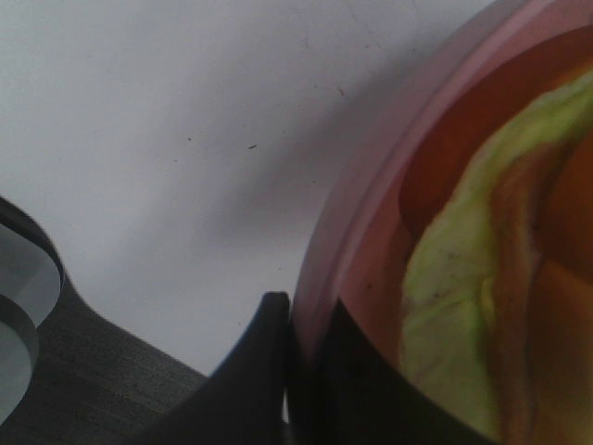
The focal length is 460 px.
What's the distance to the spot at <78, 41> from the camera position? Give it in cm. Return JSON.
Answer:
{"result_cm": 19.5}
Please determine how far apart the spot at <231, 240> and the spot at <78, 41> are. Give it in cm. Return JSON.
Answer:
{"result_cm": 11.3}
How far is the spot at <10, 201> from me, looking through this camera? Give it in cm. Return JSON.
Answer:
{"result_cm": 20.5}
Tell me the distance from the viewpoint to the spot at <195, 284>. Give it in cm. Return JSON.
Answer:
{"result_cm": 23.9}
